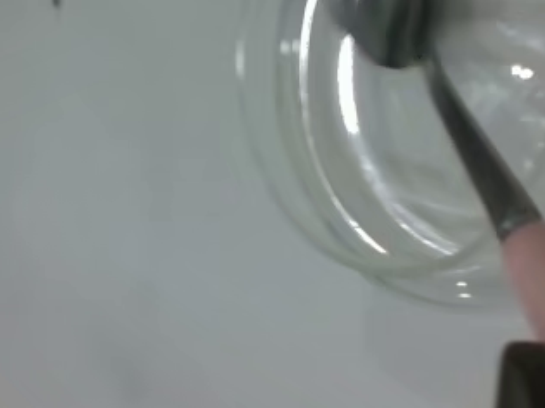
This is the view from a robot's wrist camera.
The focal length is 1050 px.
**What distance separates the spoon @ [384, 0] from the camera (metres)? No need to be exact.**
0.21 meters.

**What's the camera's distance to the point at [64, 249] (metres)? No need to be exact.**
0.31 meters.

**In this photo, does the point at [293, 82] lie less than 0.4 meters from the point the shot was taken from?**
Yes.

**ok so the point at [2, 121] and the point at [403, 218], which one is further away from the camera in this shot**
The point at [2, 121].

